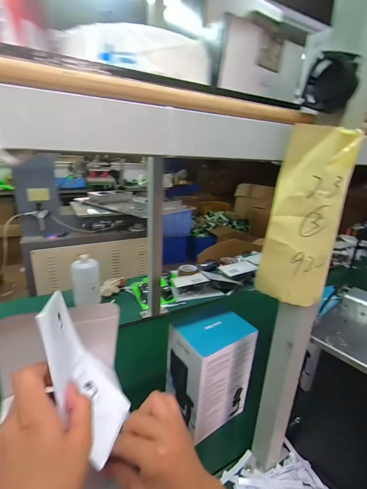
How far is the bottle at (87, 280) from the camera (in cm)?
93.8
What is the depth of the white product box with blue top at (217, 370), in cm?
55.2
